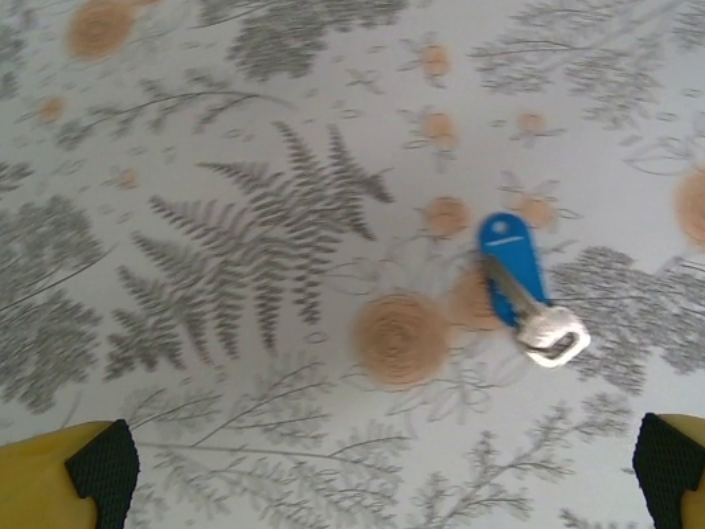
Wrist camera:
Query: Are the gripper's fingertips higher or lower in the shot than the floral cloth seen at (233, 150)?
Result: In the shot, the gripper's fingertips appear lower than the floral cloth seen at (233, 150).
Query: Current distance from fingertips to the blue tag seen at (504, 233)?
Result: 5.7 in away.
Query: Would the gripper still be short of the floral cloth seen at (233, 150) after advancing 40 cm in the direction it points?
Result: no
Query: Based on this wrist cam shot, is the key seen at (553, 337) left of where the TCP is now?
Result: no
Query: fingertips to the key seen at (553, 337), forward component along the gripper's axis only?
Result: 4.1 in from the fingertips.
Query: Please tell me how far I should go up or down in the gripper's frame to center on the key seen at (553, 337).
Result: It's 2.0 in down.
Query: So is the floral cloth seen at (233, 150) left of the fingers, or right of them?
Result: Left.
